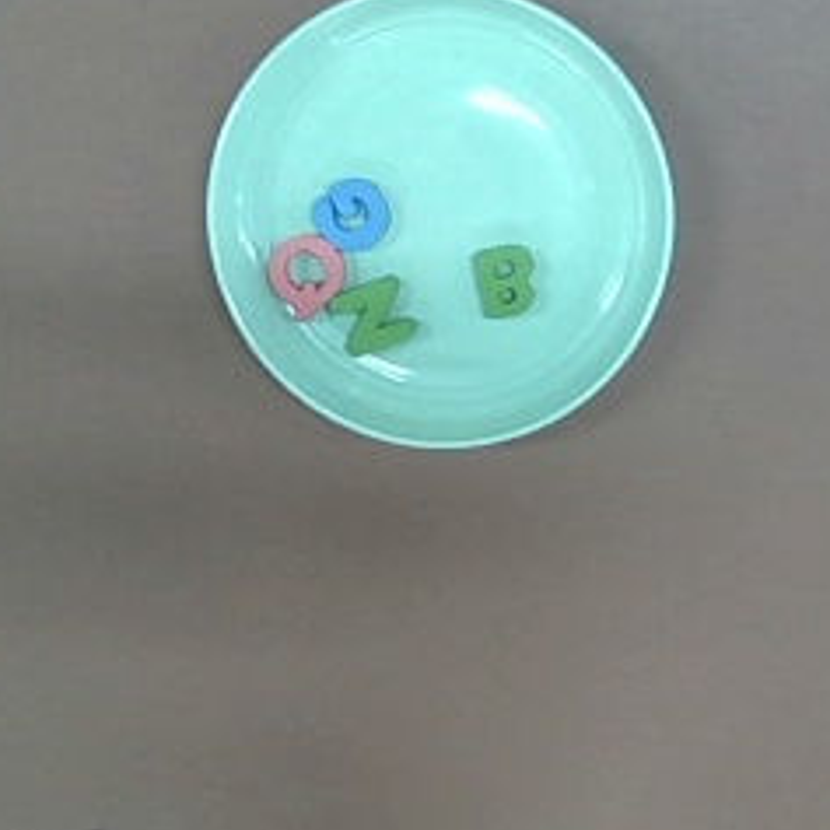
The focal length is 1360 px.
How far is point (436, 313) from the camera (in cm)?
60.6
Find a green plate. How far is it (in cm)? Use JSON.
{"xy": [527, 96], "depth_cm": 58.9}
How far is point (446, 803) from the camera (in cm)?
65.7
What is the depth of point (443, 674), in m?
0.644
